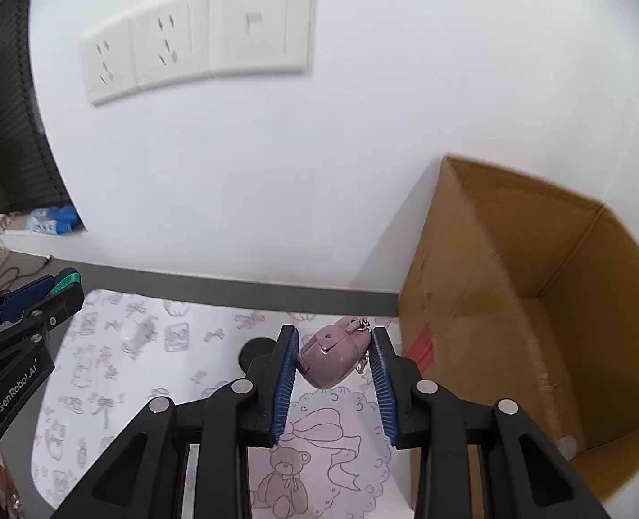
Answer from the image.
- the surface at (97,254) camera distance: 380 mm
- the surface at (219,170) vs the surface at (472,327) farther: the surface at (219,170)
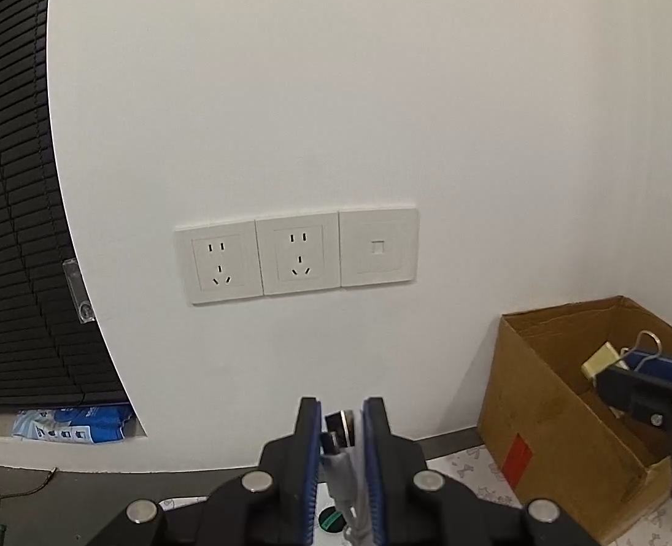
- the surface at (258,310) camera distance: 407 mm
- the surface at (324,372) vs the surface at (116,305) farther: the surface at (324,372)
